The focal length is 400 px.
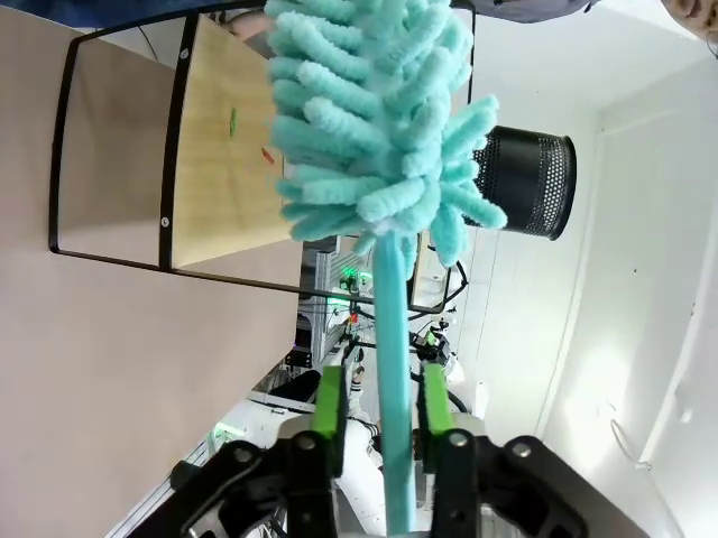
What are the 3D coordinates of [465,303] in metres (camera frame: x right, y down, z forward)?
(0.937, 0.125, 3.783)

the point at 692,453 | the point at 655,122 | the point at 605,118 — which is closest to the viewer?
the point at 692,453

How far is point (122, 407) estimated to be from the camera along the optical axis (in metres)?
0.45

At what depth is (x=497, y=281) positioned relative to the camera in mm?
3683

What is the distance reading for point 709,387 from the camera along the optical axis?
149.9 cm

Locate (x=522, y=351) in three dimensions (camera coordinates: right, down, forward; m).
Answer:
(1.500, 0.592, 3.689)

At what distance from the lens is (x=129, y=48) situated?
1.133 ft

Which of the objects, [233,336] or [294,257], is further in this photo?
[294,257]

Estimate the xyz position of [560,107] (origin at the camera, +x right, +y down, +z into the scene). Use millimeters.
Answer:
(1838, -1739, 3286)

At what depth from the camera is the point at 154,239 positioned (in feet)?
1.59

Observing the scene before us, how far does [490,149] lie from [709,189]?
228.0cm

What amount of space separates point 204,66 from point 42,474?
43.3 centimetres

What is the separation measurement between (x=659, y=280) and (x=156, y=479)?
2.72 metres

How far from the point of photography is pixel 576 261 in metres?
3.44

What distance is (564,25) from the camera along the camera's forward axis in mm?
1936

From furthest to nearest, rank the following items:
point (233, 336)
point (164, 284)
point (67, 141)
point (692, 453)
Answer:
point (692, 453) > point (233, 336) > point (164, 284) > point (67, 141)

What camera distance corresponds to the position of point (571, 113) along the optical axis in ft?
10.71

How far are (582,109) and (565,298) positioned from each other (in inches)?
72.22

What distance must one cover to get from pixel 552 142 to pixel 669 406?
235.9 cm

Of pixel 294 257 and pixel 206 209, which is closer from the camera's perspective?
pixel 206 209

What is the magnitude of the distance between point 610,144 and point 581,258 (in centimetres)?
109.7

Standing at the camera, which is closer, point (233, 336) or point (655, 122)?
point (233, 336)

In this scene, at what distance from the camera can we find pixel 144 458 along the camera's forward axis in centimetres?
49.8
